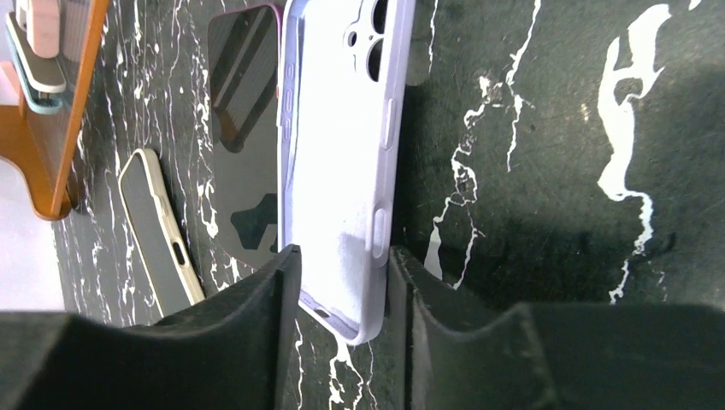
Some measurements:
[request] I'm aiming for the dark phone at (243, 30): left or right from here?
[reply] Easy: left.
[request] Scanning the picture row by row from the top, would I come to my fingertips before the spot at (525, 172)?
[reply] No.
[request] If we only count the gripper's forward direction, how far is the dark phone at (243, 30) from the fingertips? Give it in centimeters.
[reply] Still 12.0 cm.
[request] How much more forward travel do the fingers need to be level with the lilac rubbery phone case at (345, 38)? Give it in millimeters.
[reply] Approx. 72 mm.
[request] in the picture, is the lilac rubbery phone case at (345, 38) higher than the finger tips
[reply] Yes.
